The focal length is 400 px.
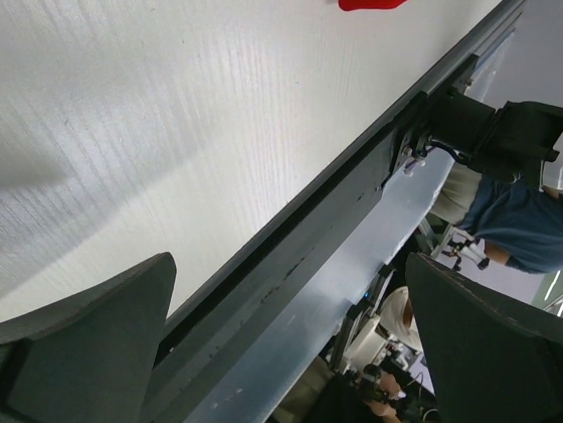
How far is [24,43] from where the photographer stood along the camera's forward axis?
0.106 metres

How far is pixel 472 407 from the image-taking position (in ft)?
0.306

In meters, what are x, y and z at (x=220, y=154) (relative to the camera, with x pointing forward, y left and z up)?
(0.201, 0.031, 0.029)

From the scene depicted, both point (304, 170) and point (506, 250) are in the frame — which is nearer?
point (304, 170)

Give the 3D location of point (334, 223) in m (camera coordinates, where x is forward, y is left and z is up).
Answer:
(0.409, -0.055, -0.012)

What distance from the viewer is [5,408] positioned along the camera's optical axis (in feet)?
0.211

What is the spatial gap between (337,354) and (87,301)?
998mm

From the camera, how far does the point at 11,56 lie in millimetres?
105

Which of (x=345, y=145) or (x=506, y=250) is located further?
(x=506, y=250)

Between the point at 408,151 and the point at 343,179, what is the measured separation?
0.415ft

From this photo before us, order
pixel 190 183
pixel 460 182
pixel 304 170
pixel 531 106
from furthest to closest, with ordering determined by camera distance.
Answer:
pixel 460 182
pixel 531 106
pixel 304 170
pixel 190 183

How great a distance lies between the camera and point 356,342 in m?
1.008

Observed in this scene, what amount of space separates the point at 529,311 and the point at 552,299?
4559mm

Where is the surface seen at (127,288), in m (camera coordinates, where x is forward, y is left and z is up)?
(0.109, 0.042, -0.021)

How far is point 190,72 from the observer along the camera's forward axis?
15.6 cm

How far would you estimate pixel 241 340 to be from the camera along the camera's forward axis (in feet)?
1.245

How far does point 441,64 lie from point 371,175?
15.4cm

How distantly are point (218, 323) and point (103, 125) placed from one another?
0.688 ft

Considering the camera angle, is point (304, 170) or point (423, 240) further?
point (423, 240)

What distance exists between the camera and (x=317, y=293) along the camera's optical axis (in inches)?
20.71

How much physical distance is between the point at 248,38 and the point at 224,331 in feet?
0.784

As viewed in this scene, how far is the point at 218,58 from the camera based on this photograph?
164 mm

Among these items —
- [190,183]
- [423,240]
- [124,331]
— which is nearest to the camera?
[124,331]
